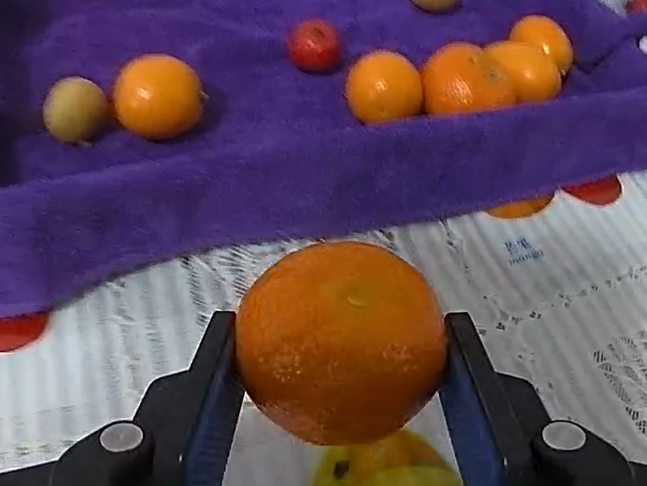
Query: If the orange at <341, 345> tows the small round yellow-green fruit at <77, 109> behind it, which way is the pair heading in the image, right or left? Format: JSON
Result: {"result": "right"}
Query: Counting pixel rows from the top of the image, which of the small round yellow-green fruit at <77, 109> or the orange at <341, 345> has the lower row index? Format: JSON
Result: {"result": "the small round yellow-green fruit"}
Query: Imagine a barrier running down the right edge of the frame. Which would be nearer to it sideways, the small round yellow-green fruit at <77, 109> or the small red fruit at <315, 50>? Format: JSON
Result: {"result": "the small red fruit"}
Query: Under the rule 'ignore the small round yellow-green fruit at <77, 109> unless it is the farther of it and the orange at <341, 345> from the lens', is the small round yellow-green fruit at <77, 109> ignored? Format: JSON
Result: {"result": "no"}
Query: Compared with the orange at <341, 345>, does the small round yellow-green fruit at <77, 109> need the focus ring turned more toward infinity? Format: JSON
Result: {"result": "yes"}
